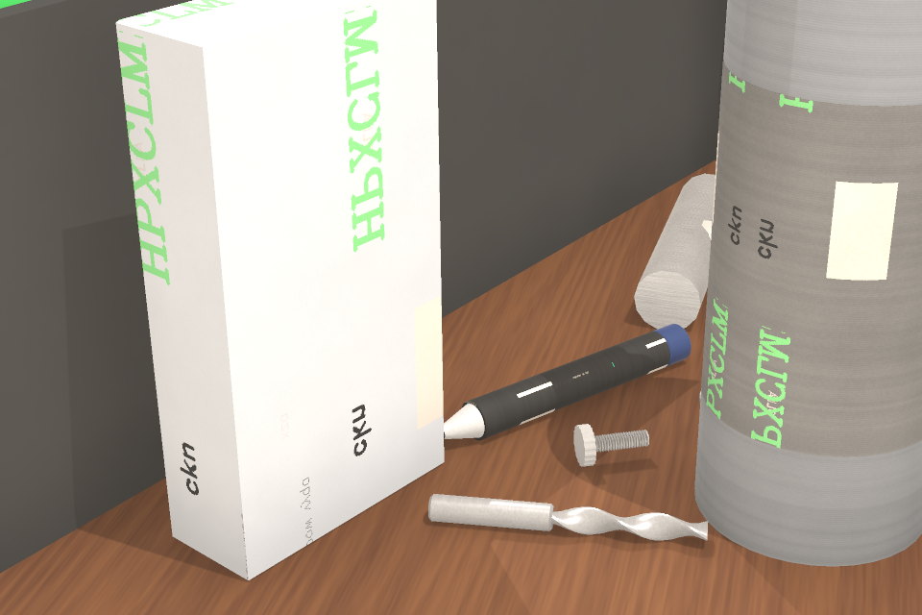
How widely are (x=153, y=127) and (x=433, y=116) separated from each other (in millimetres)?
93

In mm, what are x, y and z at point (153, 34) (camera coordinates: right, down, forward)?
(-82, -73, 414)

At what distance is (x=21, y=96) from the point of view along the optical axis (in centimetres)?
44.1

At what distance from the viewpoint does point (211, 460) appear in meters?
0.47

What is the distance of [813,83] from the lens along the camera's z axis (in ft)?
1.37

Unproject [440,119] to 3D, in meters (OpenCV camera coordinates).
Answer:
(-0.008, -0.073, 0.602)

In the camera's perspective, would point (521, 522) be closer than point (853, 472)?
No

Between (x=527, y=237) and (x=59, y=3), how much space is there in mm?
280

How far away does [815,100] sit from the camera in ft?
1.38

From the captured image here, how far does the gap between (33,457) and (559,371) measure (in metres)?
0.19

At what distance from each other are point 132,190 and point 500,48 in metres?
0.19

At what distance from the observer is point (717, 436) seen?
0.49 metres

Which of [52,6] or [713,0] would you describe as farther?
[713,0]

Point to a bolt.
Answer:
(604, 442)

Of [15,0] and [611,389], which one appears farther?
[611,389]

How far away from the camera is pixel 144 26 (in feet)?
1.37

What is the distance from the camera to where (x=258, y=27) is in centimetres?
41.6

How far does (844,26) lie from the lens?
0.41m
